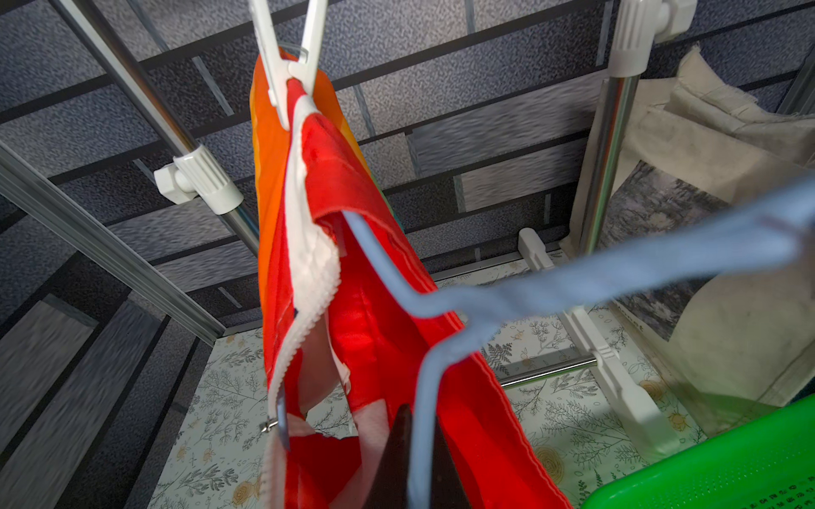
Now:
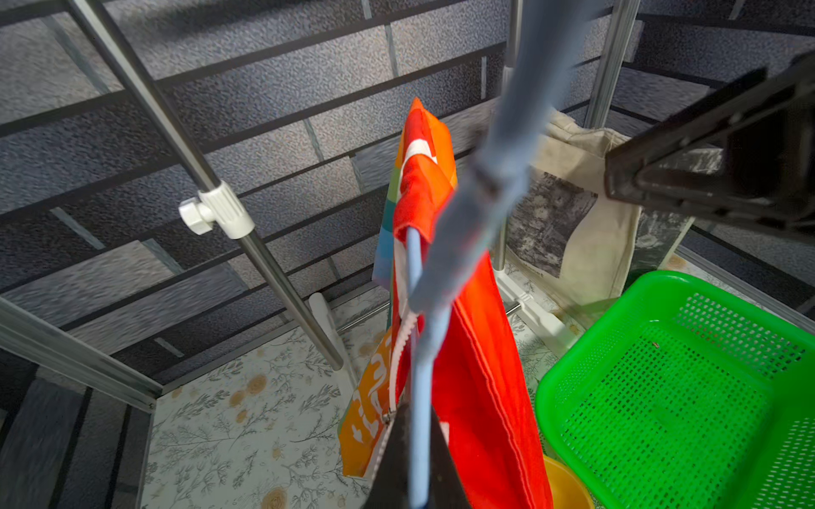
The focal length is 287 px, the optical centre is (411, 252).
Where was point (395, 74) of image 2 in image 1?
[470, 29]
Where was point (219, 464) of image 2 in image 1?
[239, 420]
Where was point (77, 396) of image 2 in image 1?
[156, 321]
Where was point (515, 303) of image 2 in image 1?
[589, 355]
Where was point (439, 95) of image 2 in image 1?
[530, 59]
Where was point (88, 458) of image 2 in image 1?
[153, 375]
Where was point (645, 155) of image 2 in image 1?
moved
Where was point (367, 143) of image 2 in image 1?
[427, 118]
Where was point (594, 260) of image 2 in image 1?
[740, 335]
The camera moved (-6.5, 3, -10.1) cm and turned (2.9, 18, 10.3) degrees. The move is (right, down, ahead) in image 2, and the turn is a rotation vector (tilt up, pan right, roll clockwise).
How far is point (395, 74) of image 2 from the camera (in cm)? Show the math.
Match in image 1: (470, 29)
Lens distortion: small, but non-square pixels can throw off triangulation
Depth by eye ≈ 49.4 cm
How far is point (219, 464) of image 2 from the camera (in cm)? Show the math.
Match in image 1: (239, 420)
Lens distortion: small, but non-square pixels can throw off triangulation
Depth by eye ≈ 48.6 cm
